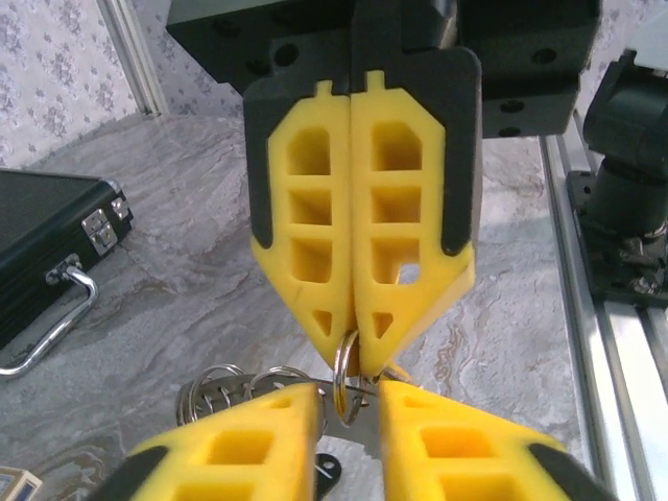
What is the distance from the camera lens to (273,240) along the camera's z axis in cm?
9.6

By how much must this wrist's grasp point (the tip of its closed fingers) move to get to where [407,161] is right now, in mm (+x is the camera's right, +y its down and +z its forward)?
(14, -55, 0)

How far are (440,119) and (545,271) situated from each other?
1.045 ft

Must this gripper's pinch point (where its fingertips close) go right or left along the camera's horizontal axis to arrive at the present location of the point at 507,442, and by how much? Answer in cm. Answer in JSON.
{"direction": "right", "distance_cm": 2.5}

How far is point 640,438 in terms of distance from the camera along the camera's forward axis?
24.0 cm

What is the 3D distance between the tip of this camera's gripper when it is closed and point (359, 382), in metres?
0.007

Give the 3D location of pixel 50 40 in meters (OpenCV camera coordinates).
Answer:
(-0.451, -0.330, 0.633)

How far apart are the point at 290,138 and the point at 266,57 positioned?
3.2 cm

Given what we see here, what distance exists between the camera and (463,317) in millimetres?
320

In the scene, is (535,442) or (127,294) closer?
(535,442)

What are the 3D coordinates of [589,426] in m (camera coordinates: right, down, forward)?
(0.153, 0.107, 0.248)

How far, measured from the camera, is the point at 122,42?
74.3 cm

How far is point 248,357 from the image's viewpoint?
307 mm

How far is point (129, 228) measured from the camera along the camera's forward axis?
445 mm

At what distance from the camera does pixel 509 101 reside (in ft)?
0.380

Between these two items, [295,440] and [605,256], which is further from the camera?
[605,256]

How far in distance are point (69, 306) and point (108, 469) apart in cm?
17.4

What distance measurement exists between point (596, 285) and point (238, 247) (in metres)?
0.321

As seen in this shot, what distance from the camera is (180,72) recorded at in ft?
2.552

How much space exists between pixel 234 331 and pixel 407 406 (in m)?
0.271

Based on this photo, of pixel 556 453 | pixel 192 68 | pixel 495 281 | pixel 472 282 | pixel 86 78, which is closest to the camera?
pixel 556 453

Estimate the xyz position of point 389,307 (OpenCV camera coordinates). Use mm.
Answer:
(11, 12, 89)

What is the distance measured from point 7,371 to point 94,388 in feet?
0.229

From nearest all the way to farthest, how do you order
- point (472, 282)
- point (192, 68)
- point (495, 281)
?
point (472, 282) → point (495, 281) → point (192, 68)

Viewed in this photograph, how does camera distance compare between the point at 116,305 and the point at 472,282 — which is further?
the point at 116,305

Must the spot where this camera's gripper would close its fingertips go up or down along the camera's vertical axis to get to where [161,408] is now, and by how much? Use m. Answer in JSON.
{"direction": "down", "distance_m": 0.073}

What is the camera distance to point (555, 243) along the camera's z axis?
0.380m
